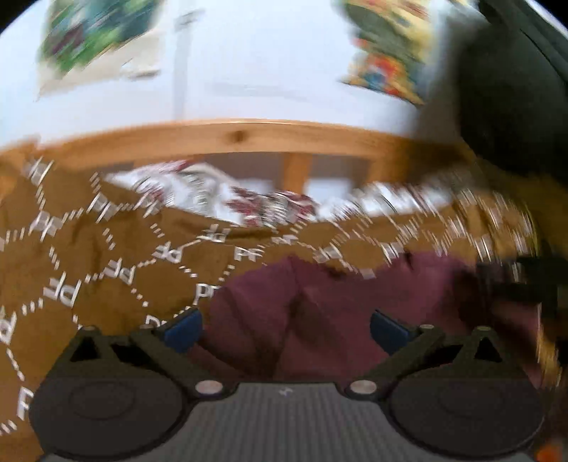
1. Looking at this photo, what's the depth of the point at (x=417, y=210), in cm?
I'd estimate 39.5 cm.
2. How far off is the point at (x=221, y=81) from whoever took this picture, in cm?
It's 37.7 cm away.
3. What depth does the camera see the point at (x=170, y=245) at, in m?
Around 0.290 m.
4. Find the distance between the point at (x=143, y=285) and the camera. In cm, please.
23.2 cm, roughly.
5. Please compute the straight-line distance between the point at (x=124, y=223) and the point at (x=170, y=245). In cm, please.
Around 6.2 cm.
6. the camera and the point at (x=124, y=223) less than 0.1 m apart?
No
